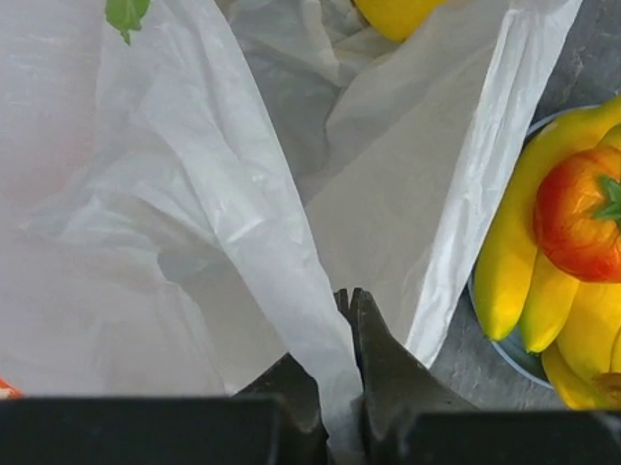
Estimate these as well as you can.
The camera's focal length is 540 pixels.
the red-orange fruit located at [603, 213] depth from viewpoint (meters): 0.276
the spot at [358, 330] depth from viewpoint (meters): 0.113
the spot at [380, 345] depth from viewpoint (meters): 0.103
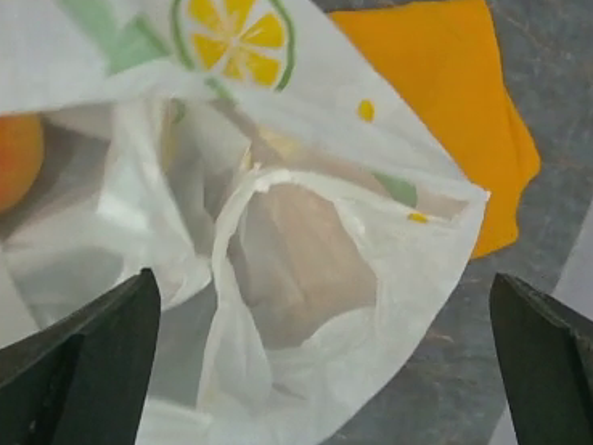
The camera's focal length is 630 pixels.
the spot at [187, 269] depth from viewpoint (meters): 0.330
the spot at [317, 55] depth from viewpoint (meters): 0.303
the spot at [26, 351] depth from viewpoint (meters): 0.100
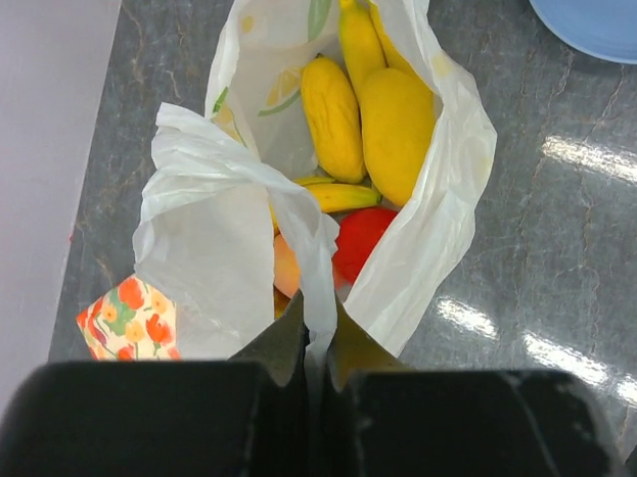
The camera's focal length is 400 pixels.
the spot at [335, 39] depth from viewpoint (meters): 0.371
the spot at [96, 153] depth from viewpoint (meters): 0.553
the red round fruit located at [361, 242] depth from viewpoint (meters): 0.332
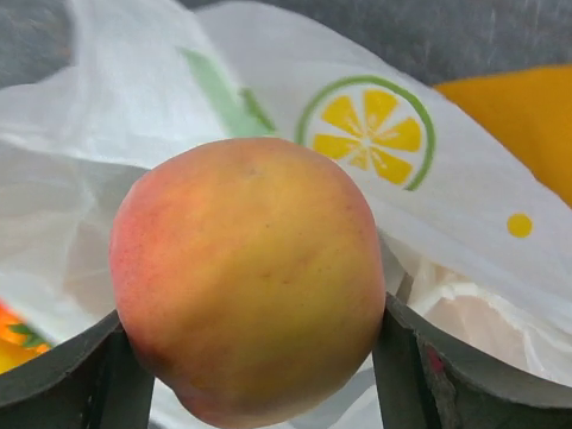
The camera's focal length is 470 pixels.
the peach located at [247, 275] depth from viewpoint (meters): 0.103
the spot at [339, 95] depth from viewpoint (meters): 0.226
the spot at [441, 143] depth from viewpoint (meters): 0.223
